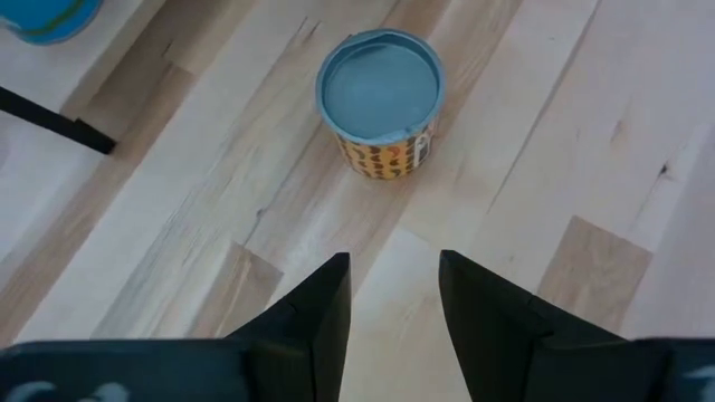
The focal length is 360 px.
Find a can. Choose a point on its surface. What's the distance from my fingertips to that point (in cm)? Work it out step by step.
Where the fingertips would meet: pixel (394, 268), depth ≈ 11.0 cm
Can: pixel (381, 76), depth ≈ 18.9 cm
Forward = object depth − fingertip depth = 18.9 − 11.0 = 7.9 cm
Right of the fingertips ≈ 0.1 cm
Down from the fingertips ≈ -8.6 cm
Distance = √(forward² + right² + down²) = √(7.9² + 0.1² + (-8.6)²) = 11.7 cm
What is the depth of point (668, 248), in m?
0.202
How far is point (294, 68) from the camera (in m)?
0.256
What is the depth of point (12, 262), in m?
0.245
